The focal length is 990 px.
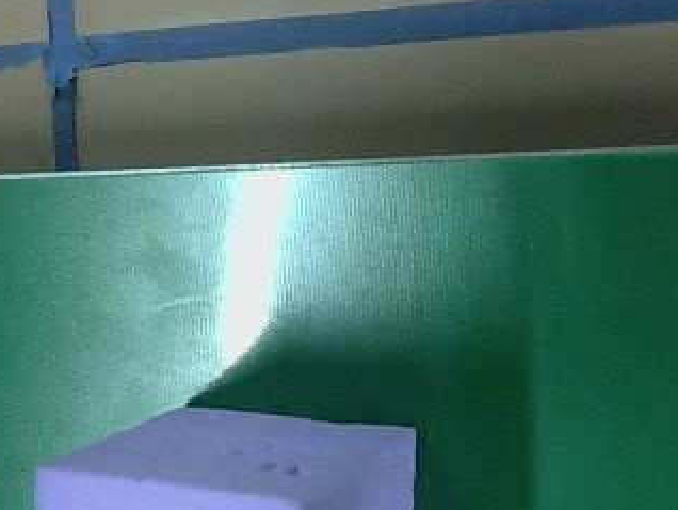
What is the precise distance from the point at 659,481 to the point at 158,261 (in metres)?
0.123

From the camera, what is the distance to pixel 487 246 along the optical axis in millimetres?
210

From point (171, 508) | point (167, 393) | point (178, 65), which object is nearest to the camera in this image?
point (171, 508)

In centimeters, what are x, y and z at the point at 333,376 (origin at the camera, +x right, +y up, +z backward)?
(-0.1, -2.8, -22.4)

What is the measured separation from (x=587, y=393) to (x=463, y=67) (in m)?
0.108

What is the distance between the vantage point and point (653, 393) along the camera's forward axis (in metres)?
0.201

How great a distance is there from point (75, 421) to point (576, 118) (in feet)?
0.502

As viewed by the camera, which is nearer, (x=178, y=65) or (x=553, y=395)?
(x=553, y=395)

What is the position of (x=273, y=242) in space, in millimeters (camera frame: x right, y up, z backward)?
(-15, 3, -225)

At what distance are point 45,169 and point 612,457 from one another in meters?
0.204

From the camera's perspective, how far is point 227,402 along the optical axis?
9.15 inches

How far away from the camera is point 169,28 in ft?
0.993

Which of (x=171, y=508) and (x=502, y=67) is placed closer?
(x=171, y=508)

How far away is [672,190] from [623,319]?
0.028m

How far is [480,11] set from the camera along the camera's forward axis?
272 millimetres

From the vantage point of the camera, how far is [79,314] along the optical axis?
0.243 m

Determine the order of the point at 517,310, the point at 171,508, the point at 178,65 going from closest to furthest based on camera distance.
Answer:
the point at 171,508, the point at 517,310, the point at 178,65

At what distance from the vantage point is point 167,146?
307 millimetres

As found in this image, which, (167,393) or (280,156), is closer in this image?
(167,393)

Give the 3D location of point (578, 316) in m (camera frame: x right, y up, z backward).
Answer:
(0.050, -0.013, -0.205)

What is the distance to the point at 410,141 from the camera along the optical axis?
282 millimetres

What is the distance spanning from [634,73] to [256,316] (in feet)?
0.392

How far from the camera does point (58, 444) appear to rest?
0.248 meters
